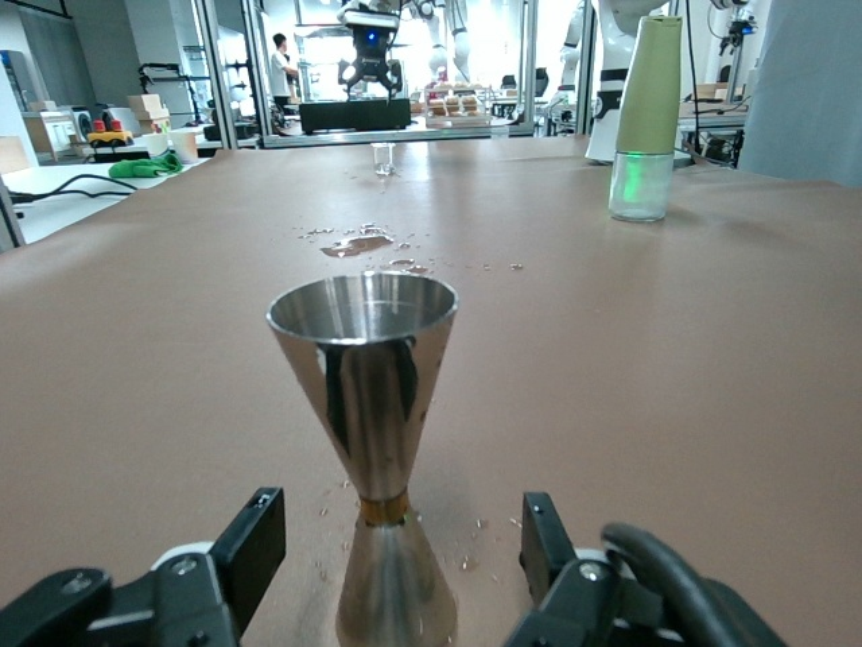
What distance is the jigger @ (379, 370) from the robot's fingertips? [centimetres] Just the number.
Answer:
7.2
